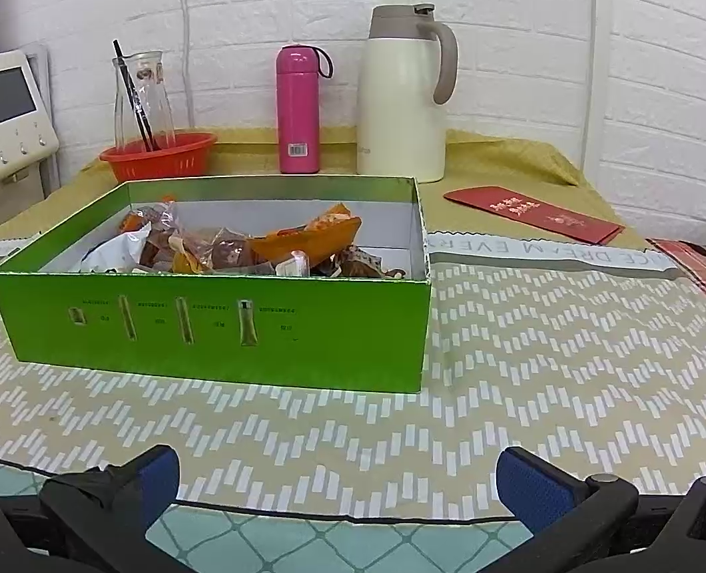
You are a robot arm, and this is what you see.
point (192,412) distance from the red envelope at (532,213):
46.4cm.
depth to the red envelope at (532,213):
56.9cm.
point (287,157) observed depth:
73.7cm.
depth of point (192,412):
25.4cm.
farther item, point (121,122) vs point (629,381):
Point (121,122).
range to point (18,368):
28.5cm.
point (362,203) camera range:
43.6cm.
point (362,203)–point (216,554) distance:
32.4cm.
